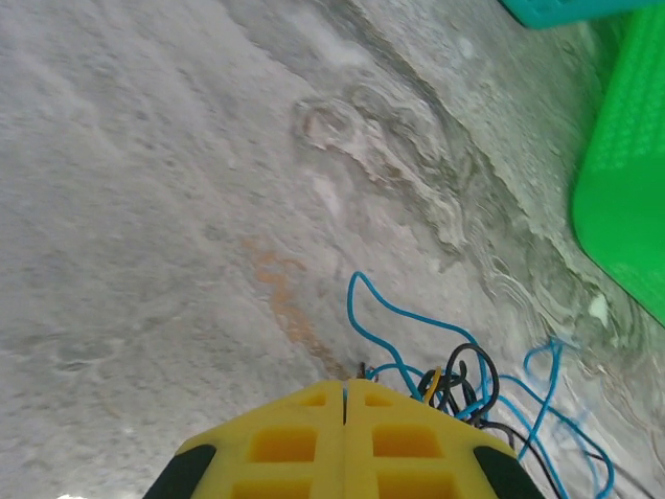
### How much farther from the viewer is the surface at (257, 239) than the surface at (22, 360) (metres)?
0.035

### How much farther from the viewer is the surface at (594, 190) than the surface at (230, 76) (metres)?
0.073

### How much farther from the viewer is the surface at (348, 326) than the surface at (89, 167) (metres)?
0.041

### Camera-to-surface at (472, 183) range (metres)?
0.207

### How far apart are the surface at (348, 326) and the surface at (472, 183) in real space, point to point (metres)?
0.099

